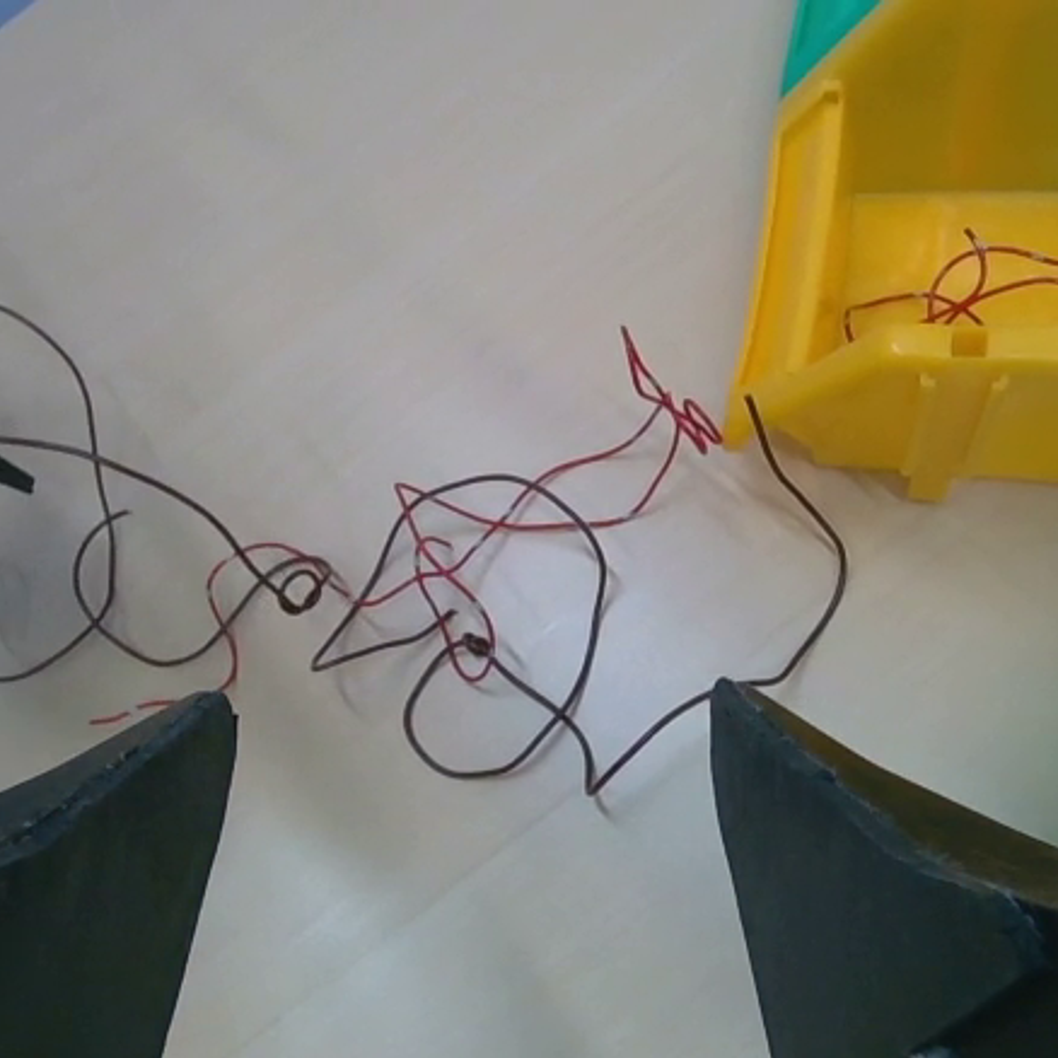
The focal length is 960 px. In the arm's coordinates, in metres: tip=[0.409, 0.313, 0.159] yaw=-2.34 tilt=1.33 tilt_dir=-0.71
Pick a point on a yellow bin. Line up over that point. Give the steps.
Yellow bin: pixel (989, 119)
Going straight down, the gripper lands at: (600, 853)
Error right in the image ≈ 0.132 m
Error up in the image ≈ 0.189 m
Image right, in the arm's axes = (cos(yaw), sin(yaw)) = (cos(-2.34), sin(-2.34)) = (-0.696, -0.718)
Image up, in the arm's axes = (-sin(yaw), cos(yaw)) = (0.718, -0.696)
Move = error right · image right + error up · image up = 0.132 · (-0.696, -0.718) + 0.189 · (0.718, -0.696) = (0.044, -0.226) m
Goal = tip + move = (0.409, 0.313) + (0.044, -0.226) = (0.453, 0.087) m
Distance to move = √(0.044² + (-0.226)²) = 0.230 m
Already lined up (within 0.02 m)? 0.230 ≥ 0.02, so no
